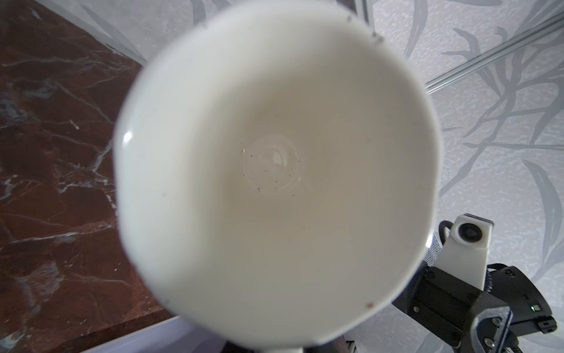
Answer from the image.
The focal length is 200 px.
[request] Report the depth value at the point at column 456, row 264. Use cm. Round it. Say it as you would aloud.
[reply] twenty-four centimetres
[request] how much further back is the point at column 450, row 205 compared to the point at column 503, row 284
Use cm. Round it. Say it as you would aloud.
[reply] forty centimetres
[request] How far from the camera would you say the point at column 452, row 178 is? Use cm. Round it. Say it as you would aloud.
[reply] sixty-seven centimetres
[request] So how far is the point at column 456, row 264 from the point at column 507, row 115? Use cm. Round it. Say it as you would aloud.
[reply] seventy centimetres
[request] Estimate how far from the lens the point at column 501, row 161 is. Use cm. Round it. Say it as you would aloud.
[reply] sixty-two centimetres
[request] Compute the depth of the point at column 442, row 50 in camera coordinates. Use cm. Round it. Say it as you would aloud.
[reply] sixty-one centimetres
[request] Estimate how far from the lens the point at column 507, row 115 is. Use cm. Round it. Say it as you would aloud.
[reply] sixty-three centimetres
